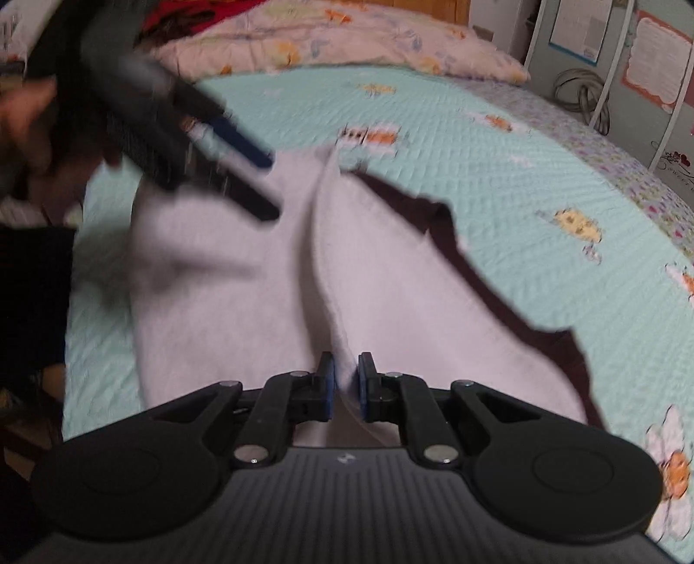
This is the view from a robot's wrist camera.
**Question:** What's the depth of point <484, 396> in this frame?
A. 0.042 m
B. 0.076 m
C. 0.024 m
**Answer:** B

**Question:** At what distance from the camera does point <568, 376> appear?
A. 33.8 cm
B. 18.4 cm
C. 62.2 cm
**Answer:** B

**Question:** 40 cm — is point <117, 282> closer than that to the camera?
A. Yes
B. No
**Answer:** A

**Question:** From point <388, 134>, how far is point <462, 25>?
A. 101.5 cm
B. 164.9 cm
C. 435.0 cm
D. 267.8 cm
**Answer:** B

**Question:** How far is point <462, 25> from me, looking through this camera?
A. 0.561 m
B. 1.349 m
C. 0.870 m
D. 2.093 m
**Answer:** B

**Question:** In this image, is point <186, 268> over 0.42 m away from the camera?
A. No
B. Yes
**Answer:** A

